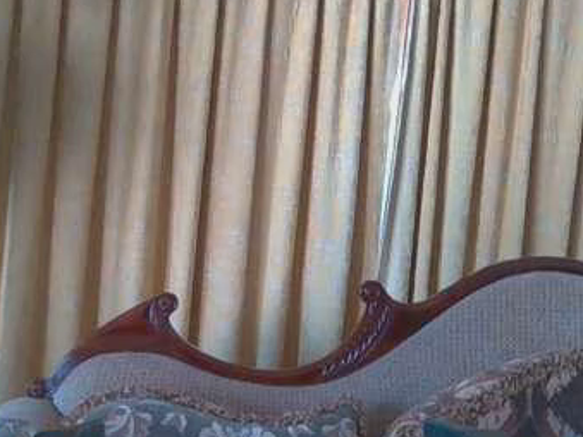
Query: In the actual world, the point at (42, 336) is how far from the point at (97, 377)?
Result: Roughly 73 centimeters in a straight line.
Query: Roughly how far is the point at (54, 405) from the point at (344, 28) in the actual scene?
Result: That's roughly 157 centimeters.
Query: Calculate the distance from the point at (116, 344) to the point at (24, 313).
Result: Approximately 72 centimeters.
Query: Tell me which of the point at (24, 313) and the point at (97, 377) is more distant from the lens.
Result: The point at (24, 313) is further.
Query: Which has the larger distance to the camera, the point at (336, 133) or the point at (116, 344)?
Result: The point at (336, 133) is further.
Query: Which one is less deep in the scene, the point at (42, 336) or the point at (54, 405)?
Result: the point at (54, 405)
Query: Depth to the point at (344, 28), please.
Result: I'd say 242 centimeters.
